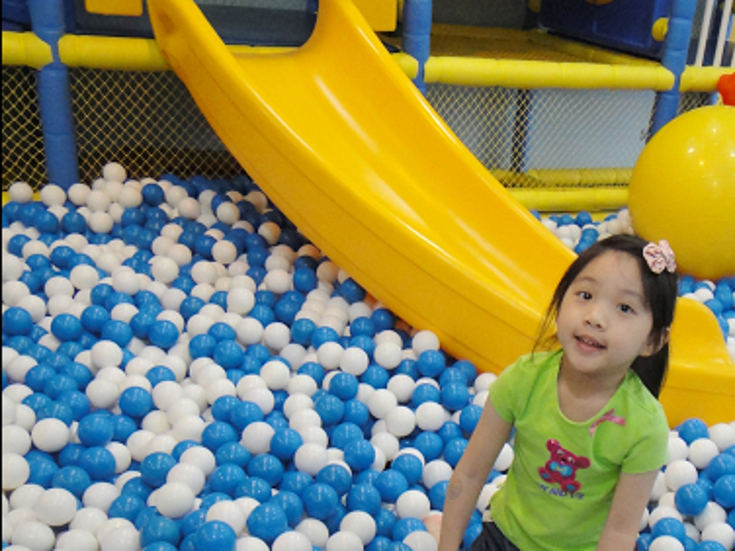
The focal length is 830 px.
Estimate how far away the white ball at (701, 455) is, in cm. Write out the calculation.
Endpoints: (691, 462), (713, 441)
Actual span ≈ 6.5 cm
Span in the image = √((713 − 691)² + (462 − 441)²) = 30 px
Distance = focal length × actual span / span in the image = 830 × 6.5 / 30 = 179.8 cm
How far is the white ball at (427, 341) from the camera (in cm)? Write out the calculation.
Endpoints: (412, 343), (440, 343)
Actual span ≈ 6.6 cm
Span in the image = 440 − 412 = 28 px
Distance = focal length × actual span / span in the image = 830 × 6.6 / 28 = 195.6 cm
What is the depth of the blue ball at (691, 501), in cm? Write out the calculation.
Endpoints: (674, 499), (708, 499)
Actual span ≈ 6.6 cm
Span in the image = 708 − 674 = 34 px
Distance = focal length × actual span / span in the image = 830 × 6.6 / 34 = 161.1 cm
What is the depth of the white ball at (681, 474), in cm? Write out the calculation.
Endpoints: (664, 476), (698, 476)
Actual span ≈ 6.8 cm
Span in the image = 698 − 664 = 34 px
Distance = focal length × actual span / span in the image = 830 × 6.8 / 34 = 166.0 cm
